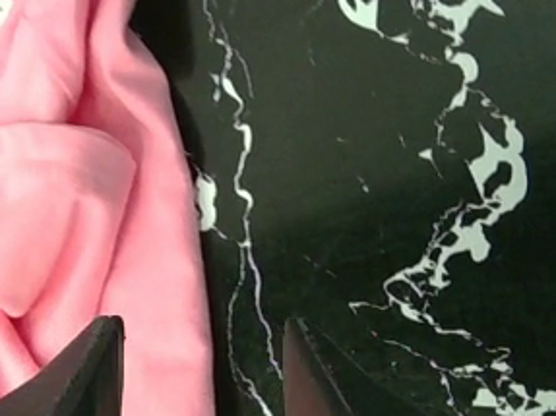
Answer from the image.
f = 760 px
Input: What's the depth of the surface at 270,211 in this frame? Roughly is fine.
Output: around 27 cm
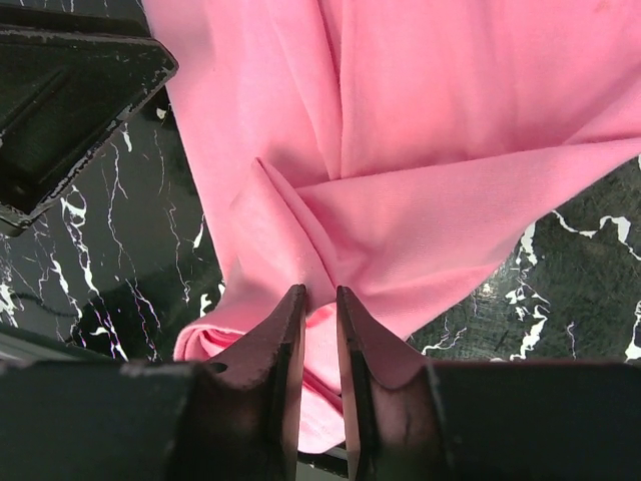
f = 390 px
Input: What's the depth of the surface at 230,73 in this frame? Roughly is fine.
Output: around 18 cm
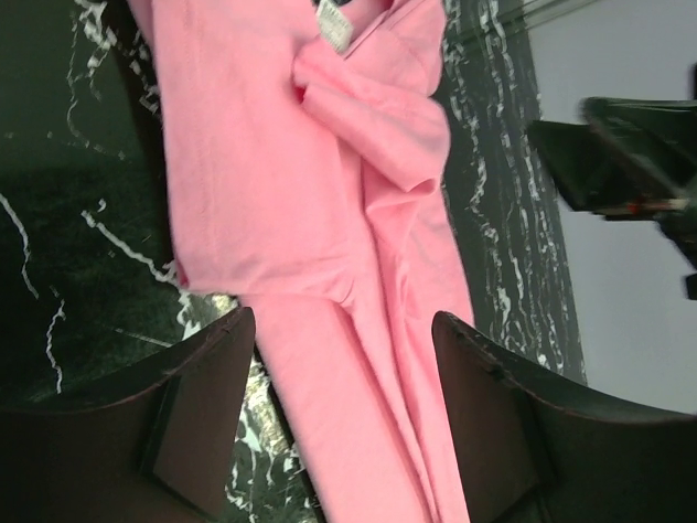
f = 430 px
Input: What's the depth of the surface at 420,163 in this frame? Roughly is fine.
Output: around 28 cm
